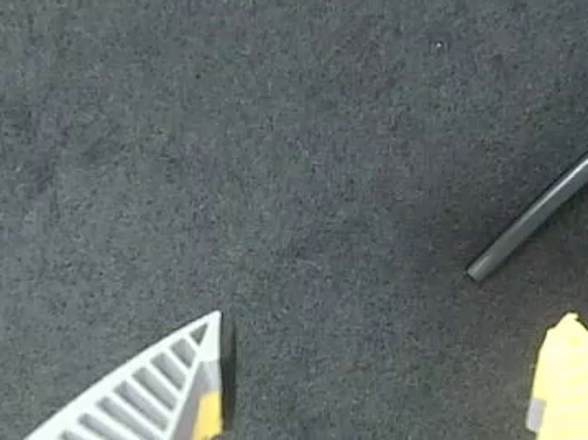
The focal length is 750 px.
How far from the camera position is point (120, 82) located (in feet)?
0.600

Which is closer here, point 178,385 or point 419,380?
point 178,385

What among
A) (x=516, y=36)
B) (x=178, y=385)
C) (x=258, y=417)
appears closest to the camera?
(x=178, y=385)

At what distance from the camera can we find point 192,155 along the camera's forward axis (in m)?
0.184

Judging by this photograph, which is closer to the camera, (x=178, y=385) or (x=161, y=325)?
(x=178, y=385)

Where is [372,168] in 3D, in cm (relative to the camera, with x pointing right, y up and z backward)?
(1.9, 1.3, -18.2)

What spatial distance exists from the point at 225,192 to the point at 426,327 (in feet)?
0.198

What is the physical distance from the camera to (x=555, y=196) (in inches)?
6.81

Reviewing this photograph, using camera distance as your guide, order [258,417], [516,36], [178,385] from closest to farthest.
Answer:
[178,385] < [516,36] < [258,417]

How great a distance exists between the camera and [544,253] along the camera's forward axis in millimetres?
183

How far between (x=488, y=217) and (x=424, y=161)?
0.021 meters

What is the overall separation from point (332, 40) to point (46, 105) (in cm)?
7.3

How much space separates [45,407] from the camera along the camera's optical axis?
198 millimetres

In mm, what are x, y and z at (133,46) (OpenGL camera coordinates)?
(-39, 42, -181)

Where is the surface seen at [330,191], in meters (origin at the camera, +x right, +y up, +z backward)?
(0.009, 0.007, -0.184)

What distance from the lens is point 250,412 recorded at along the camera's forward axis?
0.195 metres

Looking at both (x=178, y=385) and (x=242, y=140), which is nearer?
(x=178, y=385)

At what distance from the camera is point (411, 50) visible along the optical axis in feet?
0.579

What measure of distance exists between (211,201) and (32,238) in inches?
1.90

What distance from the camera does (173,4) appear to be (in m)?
0.179

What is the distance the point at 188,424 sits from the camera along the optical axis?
0.106 meters

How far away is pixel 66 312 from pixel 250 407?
0.054 metres

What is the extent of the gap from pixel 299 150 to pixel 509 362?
74 mm
